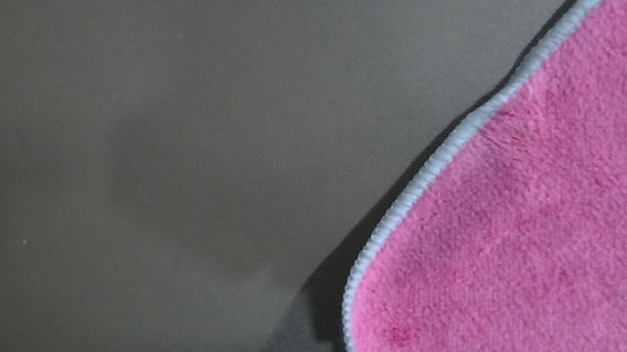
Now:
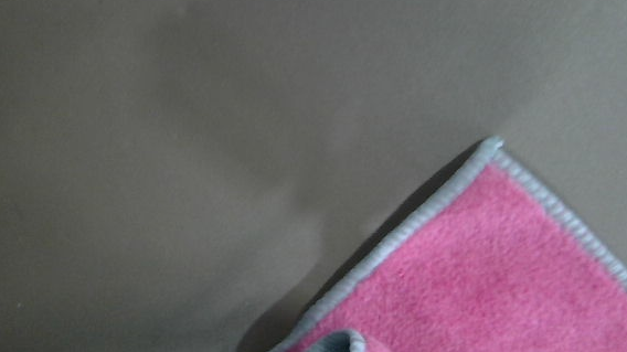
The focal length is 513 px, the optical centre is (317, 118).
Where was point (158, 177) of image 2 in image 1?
[165, 87]
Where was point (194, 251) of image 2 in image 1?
[210, 165]
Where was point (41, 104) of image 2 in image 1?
[37, 23]
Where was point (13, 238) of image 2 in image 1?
[14, 173]
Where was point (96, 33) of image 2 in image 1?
out of view
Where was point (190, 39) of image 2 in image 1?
out of view
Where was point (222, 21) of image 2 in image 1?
out of view
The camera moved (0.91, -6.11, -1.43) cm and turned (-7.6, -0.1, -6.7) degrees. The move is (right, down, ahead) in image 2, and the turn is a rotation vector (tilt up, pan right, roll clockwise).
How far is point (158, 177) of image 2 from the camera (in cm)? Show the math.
In image 1: (165, 87)
Lens distortion: small
Without the rotation = (165, 87) rotated by (7.6, 0.1, 6.7) degrees = (172, 0)
Disparity in y = 0 - 177 = -177 px
Pixels from centre = 0 - 118 = -118 px
Depth = (focal length * move down - pixels from centre * move ahead) / disparity = (513 * (-6.11) - (-118) * (-1.43)) / (-177) = (-3134.43 - 168.74) / (-177) = -3303.17 / (-177) = 18.7 cm
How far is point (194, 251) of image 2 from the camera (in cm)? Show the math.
In image 1: (210, 165)
Lens distortion: small
Without the rotation = (210, 165) rotated by (7.6, 0.1, 6.7) degrees = (210, 84)
Disparity in y = 84 - 251 = -167 px
Pixels from centre = 84 - 118 = -34 px
Depth = (focal length * move down - pixels from centre * move ahead) / disparity = (513 * (-6.11) - (-34) * (-1.43)) / (-167) = (-3134.43 - 48.62) / (-167) = -3183.05 / (-167) = 19.1 cm
